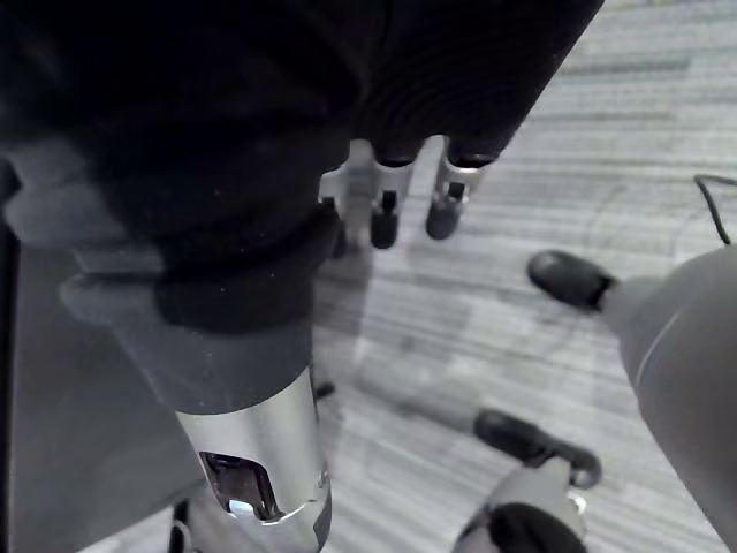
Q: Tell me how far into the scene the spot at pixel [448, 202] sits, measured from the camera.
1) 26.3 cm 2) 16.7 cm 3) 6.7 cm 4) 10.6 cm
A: 2
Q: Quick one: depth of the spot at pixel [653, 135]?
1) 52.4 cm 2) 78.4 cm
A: 1
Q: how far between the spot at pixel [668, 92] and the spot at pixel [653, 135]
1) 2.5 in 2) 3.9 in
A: 1
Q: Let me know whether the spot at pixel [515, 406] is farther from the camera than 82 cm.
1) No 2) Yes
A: 1
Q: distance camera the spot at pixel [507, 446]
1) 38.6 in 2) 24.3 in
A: 2
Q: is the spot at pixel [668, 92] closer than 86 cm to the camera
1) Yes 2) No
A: 1
